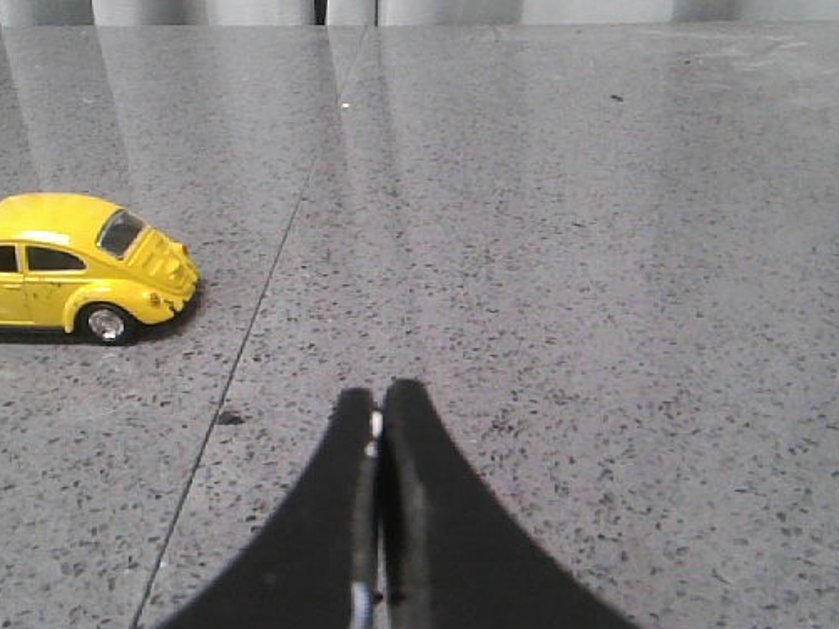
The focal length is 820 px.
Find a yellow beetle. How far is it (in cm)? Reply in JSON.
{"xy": [69, 261], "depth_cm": 27.1}
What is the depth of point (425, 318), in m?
0.287
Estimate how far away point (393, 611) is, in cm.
8.7
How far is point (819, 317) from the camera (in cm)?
28.1
